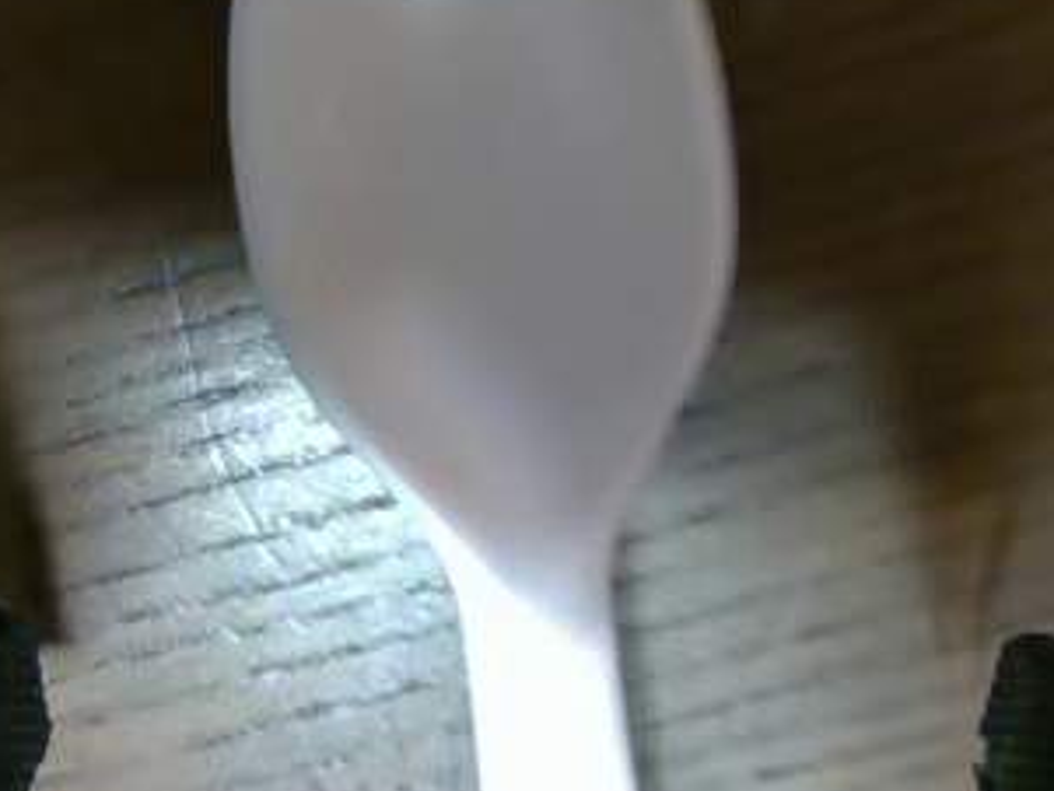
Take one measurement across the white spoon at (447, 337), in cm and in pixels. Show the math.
Actual size ≈ 3.3 cm
Edges: (289, 353), (718, 310)
Size in the image = √((718 − 289)² + (353 − 310)²) = 431 px
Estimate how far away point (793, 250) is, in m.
0.09
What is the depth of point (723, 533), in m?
0.10
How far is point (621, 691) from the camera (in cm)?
10.6
